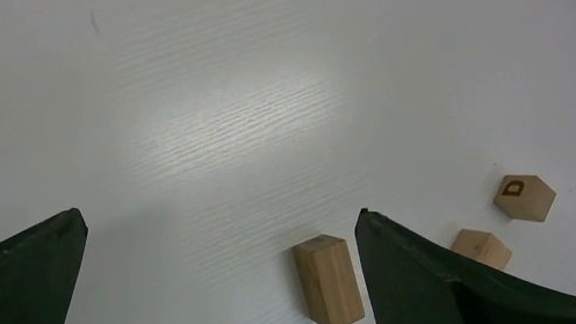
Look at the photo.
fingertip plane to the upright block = 6 centimeters
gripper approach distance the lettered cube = 14 centimeters
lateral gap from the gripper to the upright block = right 7 centimeters
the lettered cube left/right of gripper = right
